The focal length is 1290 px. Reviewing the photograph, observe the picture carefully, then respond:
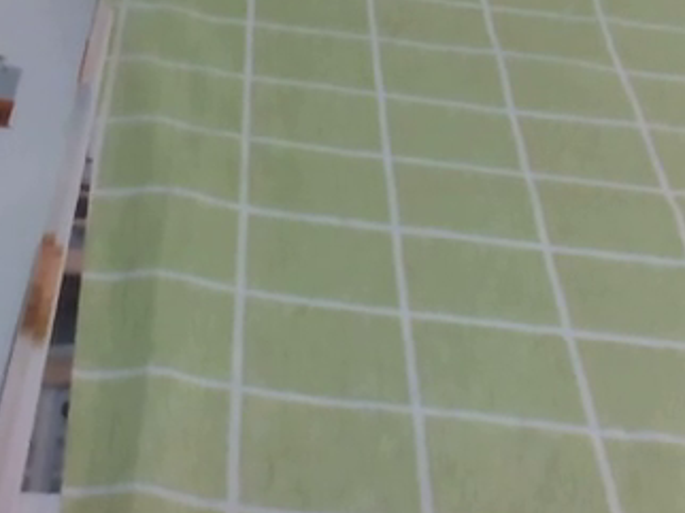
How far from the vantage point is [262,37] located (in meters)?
0.49

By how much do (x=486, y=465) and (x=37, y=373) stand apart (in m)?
0.12

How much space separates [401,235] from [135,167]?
0.09 m

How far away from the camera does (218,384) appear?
342mm

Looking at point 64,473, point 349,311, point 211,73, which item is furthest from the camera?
point 211,73

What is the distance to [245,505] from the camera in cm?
31.2

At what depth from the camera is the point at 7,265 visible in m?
0.35

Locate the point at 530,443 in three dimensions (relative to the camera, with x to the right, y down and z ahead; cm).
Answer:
(5.0, 5.0, 34.8)

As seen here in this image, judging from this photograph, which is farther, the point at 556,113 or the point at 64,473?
the point at 556,113

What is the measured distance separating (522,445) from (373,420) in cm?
4.0

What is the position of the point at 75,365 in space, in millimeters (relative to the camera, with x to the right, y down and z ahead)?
(-70, 29, 336)

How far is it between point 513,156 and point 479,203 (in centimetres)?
3.4

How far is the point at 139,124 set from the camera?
430 millimetres

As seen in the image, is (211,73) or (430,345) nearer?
(430,345)

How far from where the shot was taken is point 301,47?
19.22 inches

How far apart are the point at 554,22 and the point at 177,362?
0.26 metres

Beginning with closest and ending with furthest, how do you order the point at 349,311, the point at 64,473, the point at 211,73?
the point at 64,473 → the point at 349,311 → the point at 211,73

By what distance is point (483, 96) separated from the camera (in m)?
0.48

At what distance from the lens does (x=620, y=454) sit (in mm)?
352

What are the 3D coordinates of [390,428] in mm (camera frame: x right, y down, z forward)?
(13, 46, 342)

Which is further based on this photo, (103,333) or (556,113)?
(556,113)

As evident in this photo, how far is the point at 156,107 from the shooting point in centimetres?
44.0

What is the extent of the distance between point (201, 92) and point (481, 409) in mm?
165
